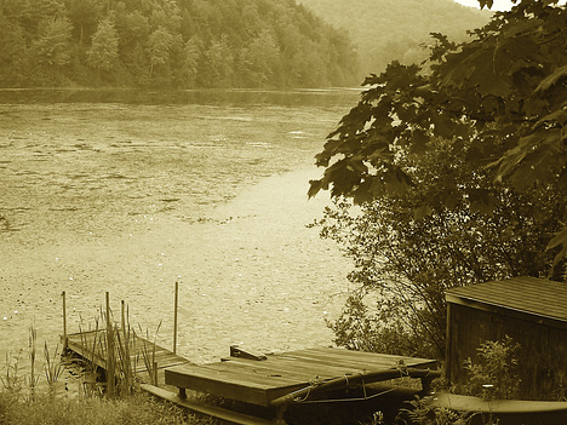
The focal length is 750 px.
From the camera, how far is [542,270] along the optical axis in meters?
8.49

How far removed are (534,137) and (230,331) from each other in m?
10.3

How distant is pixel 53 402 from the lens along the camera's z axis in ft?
21.0

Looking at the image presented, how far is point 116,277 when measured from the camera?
52.7 ft

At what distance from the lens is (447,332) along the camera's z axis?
23.2 ft

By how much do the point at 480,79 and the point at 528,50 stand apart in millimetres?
229

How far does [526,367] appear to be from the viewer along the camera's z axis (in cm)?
631

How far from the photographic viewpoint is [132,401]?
22.2 ft

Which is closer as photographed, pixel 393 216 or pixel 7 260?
pixel 393 216

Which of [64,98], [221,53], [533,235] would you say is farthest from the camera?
[221,53]

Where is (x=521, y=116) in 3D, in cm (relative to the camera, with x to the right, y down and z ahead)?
(123, -49, 396)

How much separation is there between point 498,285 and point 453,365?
854 millimetres

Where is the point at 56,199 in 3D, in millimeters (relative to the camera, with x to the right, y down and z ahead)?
(-7611, -448, 24923)

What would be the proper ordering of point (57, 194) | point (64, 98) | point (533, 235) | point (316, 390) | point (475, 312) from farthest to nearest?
point (64, 98) → point (57, 194) → point (533, 235) → point (475, 312) → point (316, 390)

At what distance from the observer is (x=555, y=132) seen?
251cm

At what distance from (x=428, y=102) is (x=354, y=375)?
239 centimetres

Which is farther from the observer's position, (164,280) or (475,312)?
(164,280)

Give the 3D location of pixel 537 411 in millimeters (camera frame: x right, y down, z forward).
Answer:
(1769, 1386, 5257)

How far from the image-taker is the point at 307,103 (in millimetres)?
65129

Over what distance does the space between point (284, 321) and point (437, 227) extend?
4716 mm

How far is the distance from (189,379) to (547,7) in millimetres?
3727

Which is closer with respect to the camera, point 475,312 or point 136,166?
point 475,312

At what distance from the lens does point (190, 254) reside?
18604 millimetres
